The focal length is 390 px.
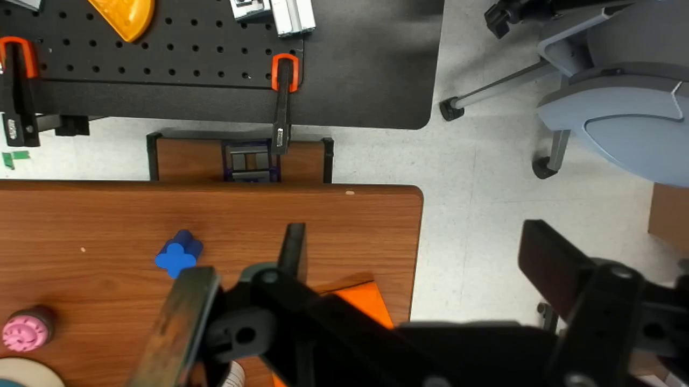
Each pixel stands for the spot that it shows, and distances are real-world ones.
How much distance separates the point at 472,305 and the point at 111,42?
139.6 centimetres

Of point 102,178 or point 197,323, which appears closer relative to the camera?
point 197,323

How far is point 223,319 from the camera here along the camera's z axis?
0.351 ft

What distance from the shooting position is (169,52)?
1.384ft

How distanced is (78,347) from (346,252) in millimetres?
360

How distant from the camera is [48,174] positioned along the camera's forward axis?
1.135 metres

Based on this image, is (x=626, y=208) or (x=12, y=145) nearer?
(x=12, y=145)

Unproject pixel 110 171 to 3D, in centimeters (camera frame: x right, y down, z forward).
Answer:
(-69.1, -7.1, 115.3)

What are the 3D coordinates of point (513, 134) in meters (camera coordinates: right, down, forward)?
(0.546, -0.201, 1.293)

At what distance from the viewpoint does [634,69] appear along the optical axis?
596 millimetres

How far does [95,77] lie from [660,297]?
496 mm

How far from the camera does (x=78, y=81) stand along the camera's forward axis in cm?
42.0

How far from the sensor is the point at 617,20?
627 mm

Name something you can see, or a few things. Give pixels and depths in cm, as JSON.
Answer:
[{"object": "towel", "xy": [371, 302], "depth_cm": 51.8}, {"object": "black mat", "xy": [366, 80], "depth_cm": 45.9}]

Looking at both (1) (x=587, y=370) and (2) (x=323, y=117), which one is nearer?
(1) (x=587, y=370)

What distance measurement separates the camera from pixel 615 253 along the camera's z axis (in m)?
1.480

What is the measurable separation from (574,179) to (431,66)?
3.743 feet

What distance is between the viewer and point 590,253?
57.73 inches
